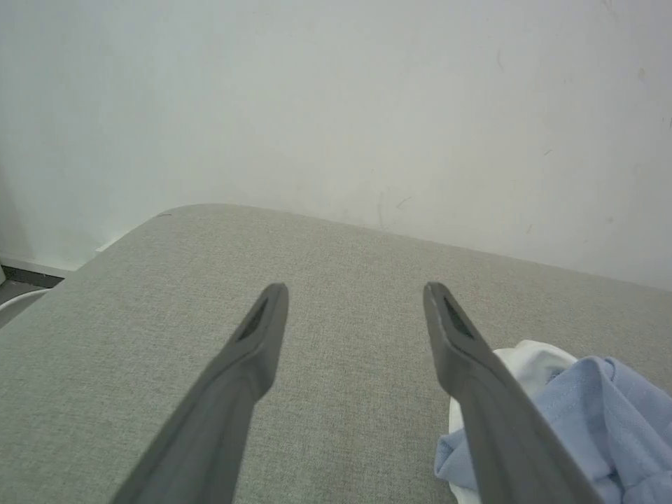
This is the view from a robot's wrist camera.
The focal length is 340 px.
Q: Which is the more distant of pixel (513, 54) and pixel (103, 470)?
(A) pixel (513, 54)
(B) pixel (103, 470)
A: A
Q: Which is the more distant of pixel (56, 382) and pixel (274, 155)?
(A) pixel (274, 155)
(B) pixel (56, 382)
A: A
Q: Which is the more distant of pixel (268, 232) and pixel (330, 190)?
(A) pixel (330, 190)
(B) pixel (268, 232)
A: A
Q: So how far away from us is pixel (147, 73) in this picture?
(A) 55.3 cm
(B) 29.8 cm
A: A
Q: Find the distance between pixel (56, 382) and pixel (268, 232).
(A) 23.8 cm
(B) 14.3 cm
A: A
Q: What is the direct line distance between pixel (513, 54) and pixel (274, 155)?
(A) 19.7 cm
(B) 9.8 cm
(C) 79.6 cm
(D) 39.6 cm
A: D
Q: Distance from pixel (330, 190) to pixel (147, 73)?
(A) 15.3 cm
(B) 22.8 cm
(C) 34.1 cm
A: C
